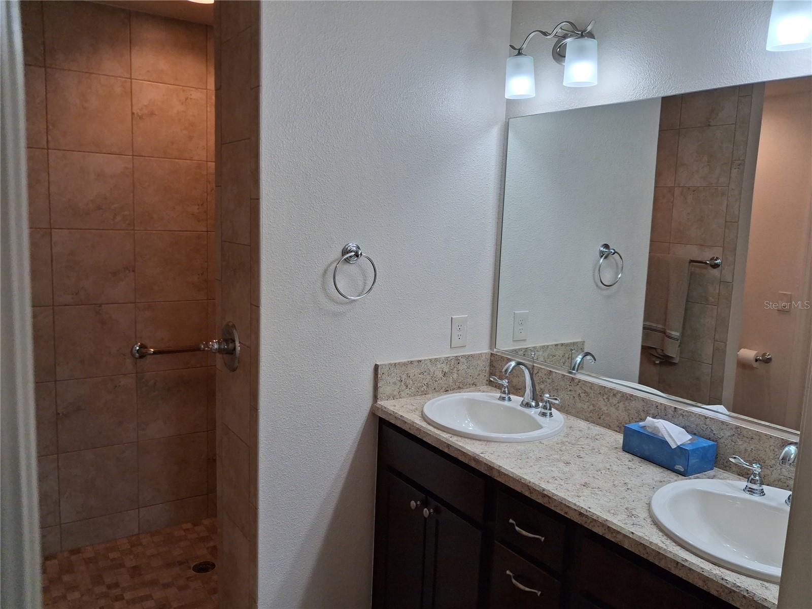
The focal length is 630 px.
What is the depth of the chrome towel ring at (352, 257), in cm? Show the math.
Opposite edges: (354, 242), (354, 300)
Actual span ≈ 19.5 cm
Span in pixels = 300 − 242 = 58 px
Distance from the camera = focal length × actual span ÷ span in pixels = 630 × 19.5 ÷ 58 = 211.8 cm
